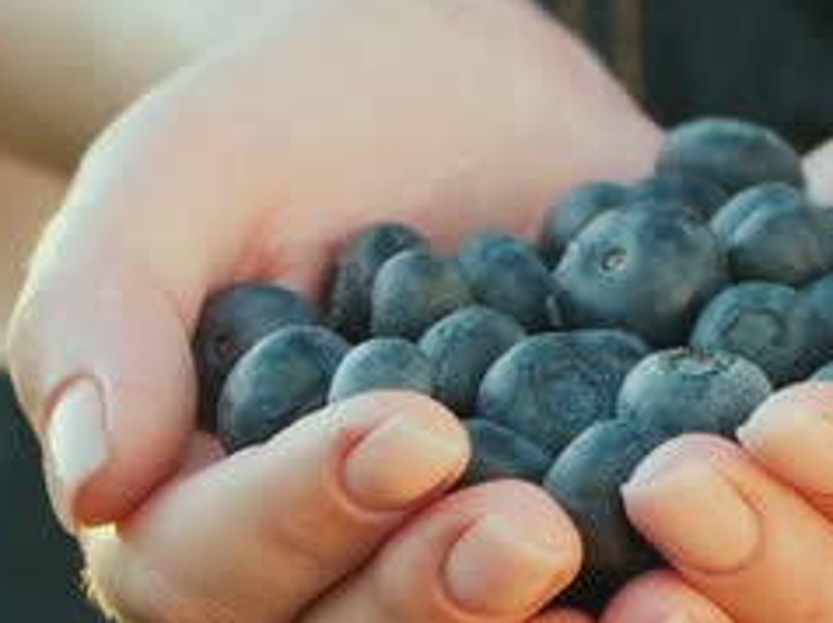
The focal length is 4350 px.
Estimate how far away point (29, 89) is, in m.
0.536
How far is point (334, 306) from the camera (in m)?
0.467
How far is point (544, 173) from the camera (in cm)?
50.5
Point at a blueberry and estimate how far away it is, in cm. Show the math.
Position in the image: (603, 505)
Opposite edges: (600, 603), (607, 425)
Size in the image = √((607 − 600)² + (603 − 425)²) = 178 px
Physical size ≈ 1.7 cm
Depth = focal length × physical size / size in the image = 4350 × 1.7 / 178 = 41.5 cm
